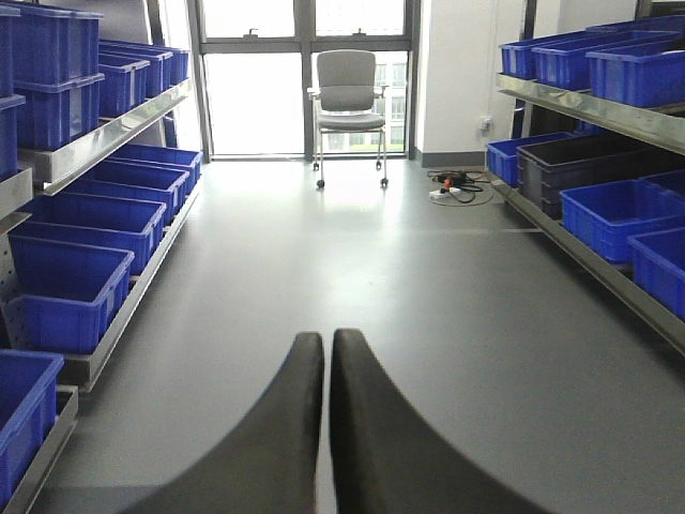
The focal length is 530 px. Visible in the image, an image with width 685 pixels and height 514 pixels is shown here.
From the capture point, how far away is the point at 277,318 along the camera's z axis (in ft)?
6.562

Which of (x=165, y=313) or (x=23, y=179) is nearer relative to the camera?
(x=23, y=179)

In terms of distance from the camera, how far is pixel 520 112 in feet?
9.806

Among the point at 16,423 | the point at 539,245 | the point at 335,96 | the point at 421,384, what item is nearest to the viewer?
the point at 16,423

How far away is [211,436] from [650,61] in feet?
5.481

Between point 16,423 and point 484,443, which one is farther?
point 484,443

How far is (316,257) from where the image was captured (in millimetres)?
2515

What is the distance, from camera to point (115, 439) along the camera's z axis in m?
1.426

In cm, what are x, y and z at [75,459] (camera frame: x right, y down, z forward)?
(-65.1, 57.9, 136.1)

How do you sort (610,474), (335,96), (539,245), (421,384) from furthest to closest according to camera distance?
(335,96), (539,245), (421,384), (610,474)

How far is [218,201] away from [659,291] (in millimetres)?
2483

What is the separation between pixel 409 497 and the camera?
0.063m

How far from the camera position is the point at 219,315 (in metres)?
2.026

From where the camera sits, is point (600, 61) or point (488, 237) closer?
point (600, 61)

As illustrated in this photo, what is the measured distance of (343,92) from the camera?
12.358ft

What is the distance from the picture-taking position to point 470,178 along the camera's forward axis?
3699mm

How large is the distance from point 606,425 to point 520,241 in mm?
1305

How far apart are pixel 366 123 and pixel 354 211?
741 mm

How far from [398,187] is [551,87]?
4.599 feet

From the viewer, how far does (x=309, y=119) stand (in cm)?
424.5

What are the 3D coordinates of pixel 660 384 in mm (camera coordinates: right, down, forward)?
(987, 452, 1586)

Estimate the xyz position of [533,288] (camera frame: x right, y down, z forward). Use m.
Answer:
(0.835, 0.225, 2.175)

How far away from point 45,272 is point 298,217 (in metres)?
1.573
